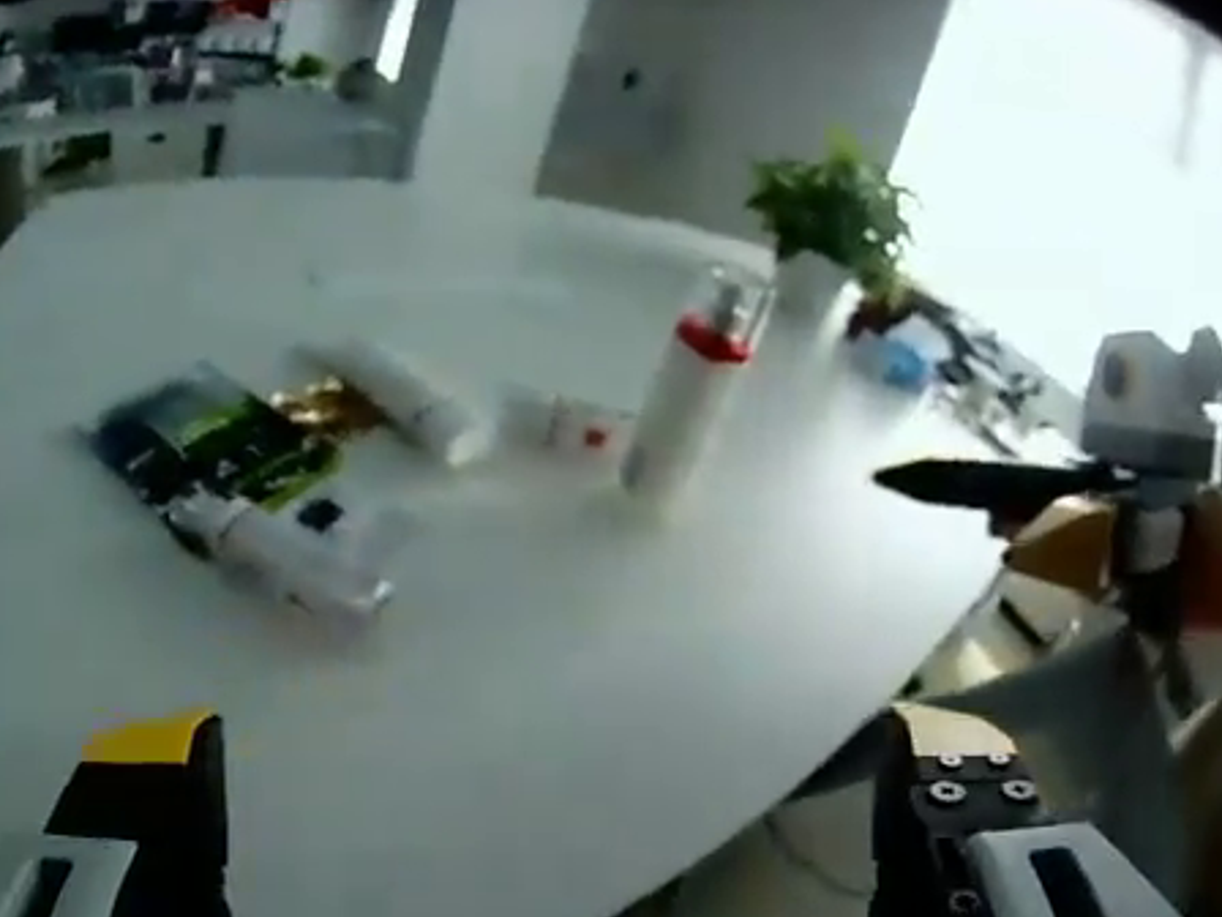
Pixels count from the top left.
Is the bottle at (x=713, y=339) at a smaller or larger distance from the camera than the potted plant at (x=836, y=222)? Say closer or farther. Answer: Closer.
Assess: is the bottle too wide for a finger spread of 10 cm? Answer: No.
